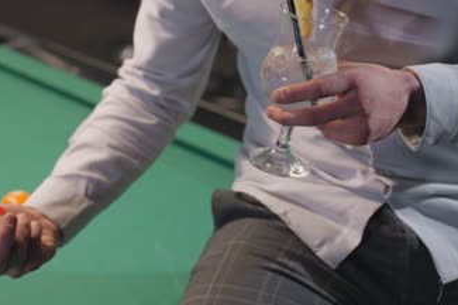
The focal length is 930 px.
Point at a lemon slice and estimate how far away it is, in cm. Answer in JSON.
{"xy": [305, 13], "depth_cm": 103.7}
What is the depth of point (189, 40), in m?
1.34
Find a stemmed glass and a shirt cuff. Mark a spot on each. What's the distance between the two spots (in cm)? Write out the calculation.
Stemmed glass: pixel (298, 72), depth ≈ 103.4 cm
Shirt cuff: pixel (438, 103), depth ≈ 101.3 cm
Offset in the image plane ≈ 15.5 cm
Depth offset = 103.4 − 101.3 = 2.1 cm
Distance = √(offset in the image plane² + depth offset²) = √(15.5² + 2.1²) = 15.6 cm
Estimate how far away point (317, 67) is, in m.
1.03
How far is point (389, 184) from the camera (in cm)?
116.7
